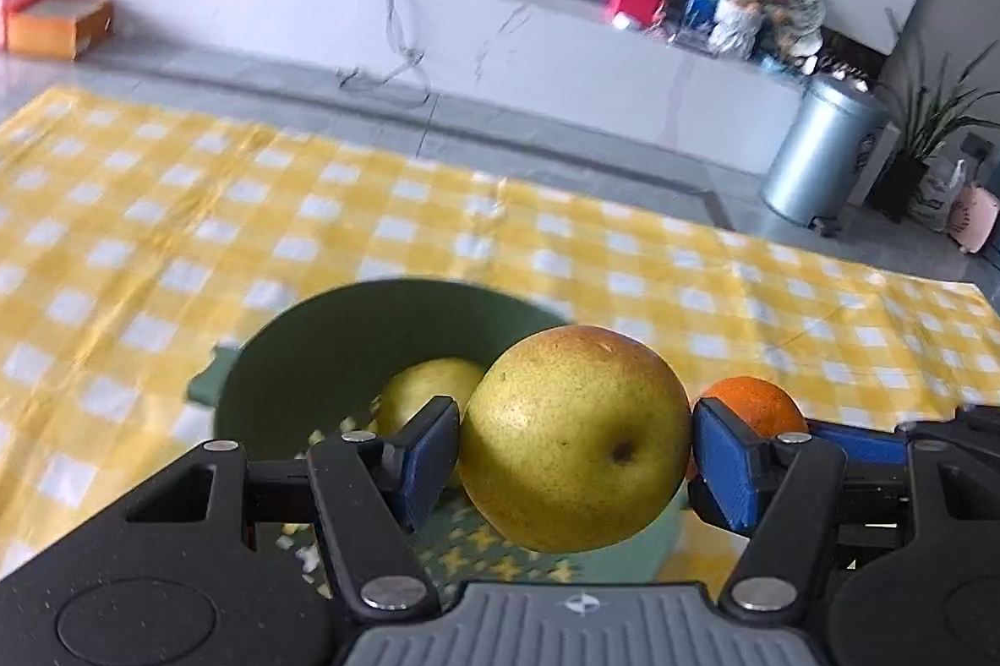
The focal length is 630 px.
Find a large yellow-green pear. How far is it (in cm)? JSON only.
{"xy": [576, 439], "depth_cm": 13.0}
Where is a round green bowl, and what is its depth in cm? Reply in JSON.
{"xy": [342, 336], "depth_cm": 29.8}
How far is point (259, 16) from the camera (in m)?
1.49
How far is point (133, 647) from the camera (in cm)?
4.2
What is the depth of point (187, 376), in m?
0.30
